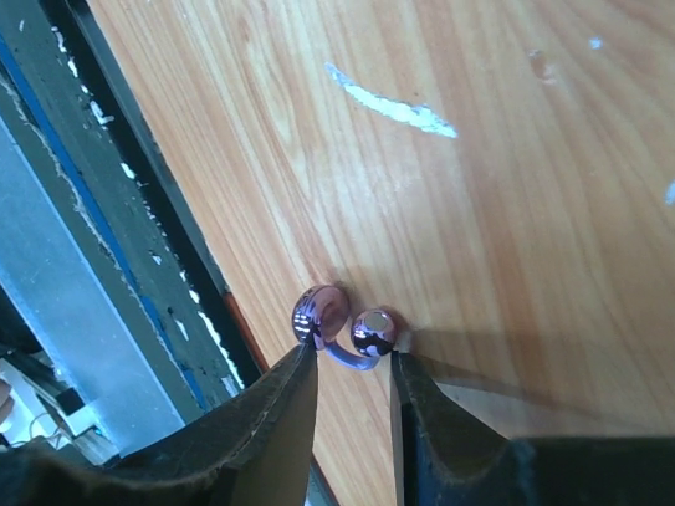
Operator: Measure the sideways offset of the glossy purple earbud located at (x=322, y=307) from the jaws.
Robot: left by 0.008 m
